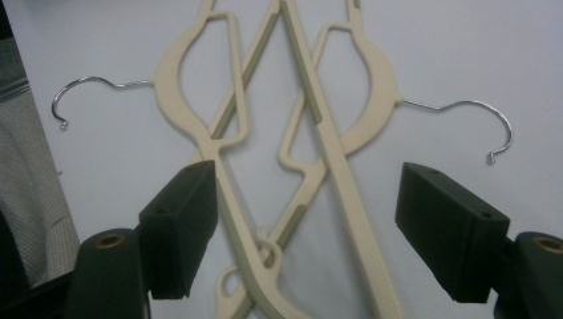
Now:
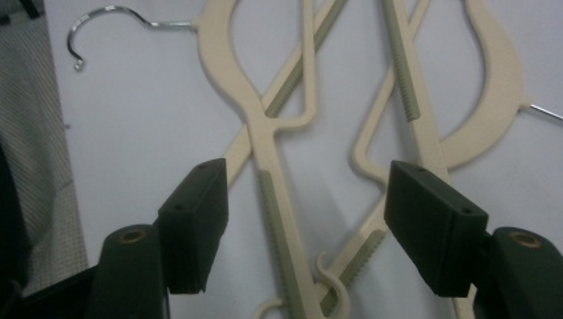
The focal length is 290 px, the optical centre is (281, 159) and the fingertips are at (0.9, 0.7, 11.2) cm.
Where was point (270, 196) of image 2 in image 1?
[220, 195]
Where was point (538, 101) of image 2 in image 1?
[409, 97]
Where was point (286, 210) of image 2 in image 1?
[232, 203]
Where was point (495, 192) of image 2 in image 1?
[383, 166]
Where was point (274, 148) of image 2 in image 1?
[219, 161]
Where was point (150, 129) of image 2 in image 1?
[125, 164]
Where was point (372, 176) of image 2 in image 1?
[295, 168]
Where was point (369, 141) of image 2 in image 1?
[290, 144]
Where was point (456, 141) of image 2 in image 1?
[352, 133]
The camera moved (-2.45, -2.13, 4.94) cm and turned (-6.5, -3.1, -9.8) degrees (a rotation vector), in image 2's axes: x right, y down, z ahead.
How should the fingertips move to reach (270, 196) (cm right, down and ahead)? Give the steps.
Match in image 1: (220, 195)
Lens distortion: small
Corrected for the turn = (220, 195) rotated by (6.5, 3.1, 9.8) degrees = (234, 152)
Disparity in y = 152 - 196 = -44 px
Pixels from centre = 152 - 159 = -7 px
Depth = (focal length * move down - pixels from centre * move ahead) / disparity = (290 * (-2.13) - (-7) * 4.94) / (-44) = (-617.7 - (-34.58)) / (-44) = -583.12 / (-44) = 13.3 cm
Right of the camera = (x - centre x) * depth / focal length = (270 - 281) * 13.3 / 290 = -0.5 cm
Down from the camera = (y - centre y) * depth / focal length = (196 - 159) * 13.3 / 290 = 1.7 cm
From the fingertips = (right, down, depth) - fingertips = (-0.5, 1.7, 13.3) - (0.9, 0.7, 11.2) = (-1.4, 1.0, 2.1) cm
Between the fingers? no
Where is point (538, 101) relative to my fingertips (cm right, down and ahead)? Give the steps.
Match in image 1: (409, 97)
Lens distortion: small
Corrected for the turn = (409, 97) rotated by (6.5, 3.1, 9.8) degrees = (444, 85)
Disparity in x = 444 - 538 = -94 px
Pixels from centre = 444 - 281 = 163 px
Depth = (focal length * move right - pixels from centre * move ahead) / disparity = (290 * (-2.45) - 163 * 4.94) / (-94) = (-710.5 - 805.22) / (-94) = -1515.72 / (-94) = 16.1 cm
Right of the camera: about 14.4 cm
Down from the camera: about -3.3 cm
From the fingertips = (right, down, depth) - fingertips = (14.4, -3.3, 16.1) - (0.9, 0.7, 11.2) = (13.5, -4.0, 4.9) cm
Between the fingers? no
